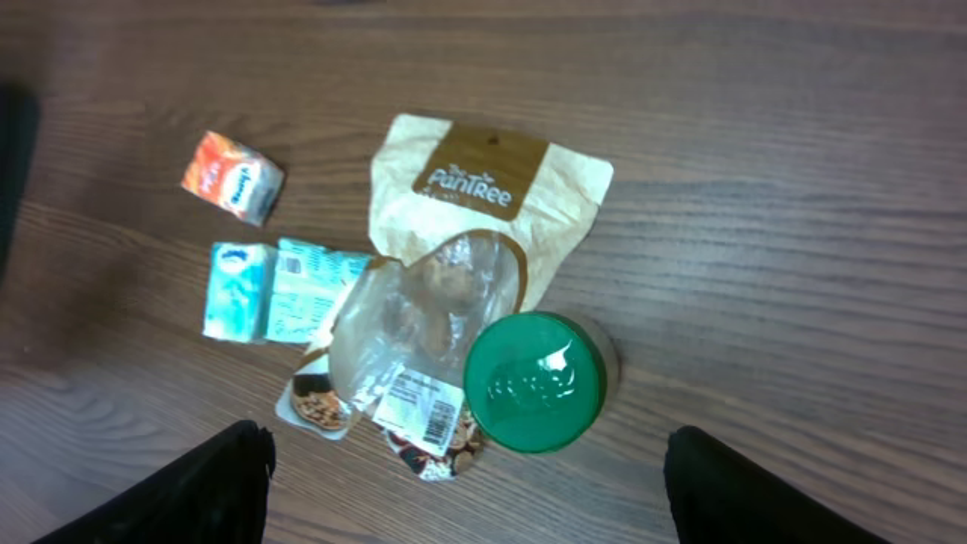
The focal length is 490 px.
> Cropping in from just one edge, from which edge, bottom or top, would the brown pouch survive longer than the green-lidded jar? Format: JSON
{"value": "bottom"}
> If objects were handed over in order from the top of the image to the bottom, which of the green-lidded jar or the brown pouch would be handed over last? Format: JSON
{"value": "the green-lidded jar"}
